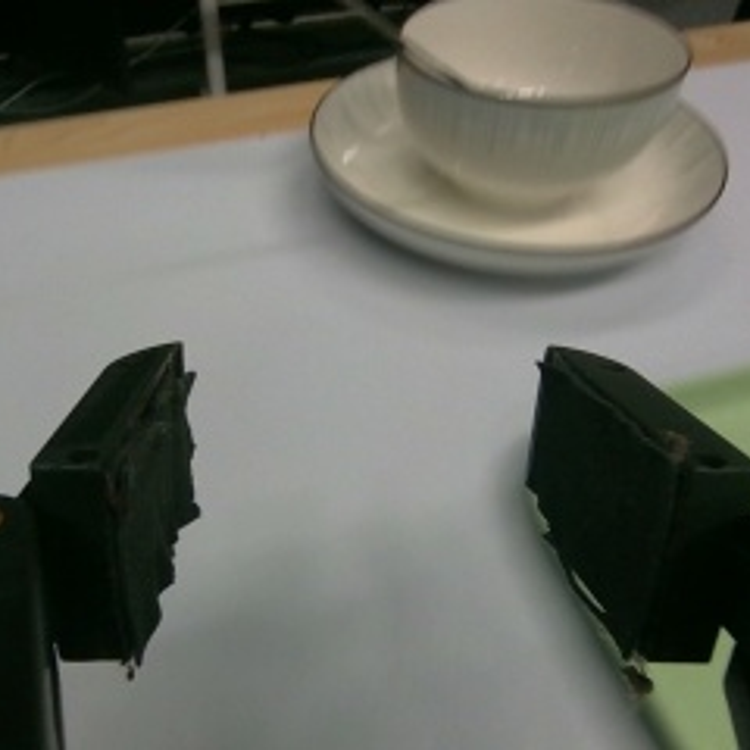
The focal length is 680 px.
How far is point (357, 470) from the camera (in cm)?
22.1
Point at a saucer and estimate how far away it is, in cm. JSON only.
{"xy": [620, 210], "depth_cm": 29.8}
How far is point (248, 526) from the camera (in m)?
0.208
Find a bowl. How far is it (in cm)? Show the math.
Position in the image: (551, 101)
Edge pixels: (398, 103), (676, 103)
Size in the image = 676 − 398 = 278 px
Physical size ≈ 10.5 cm
Depth = focal length × physical size ÷ size in the image = 680 × 10.5 ÷ 278 = 25.7 cm
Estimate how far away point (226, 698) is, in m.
0.174
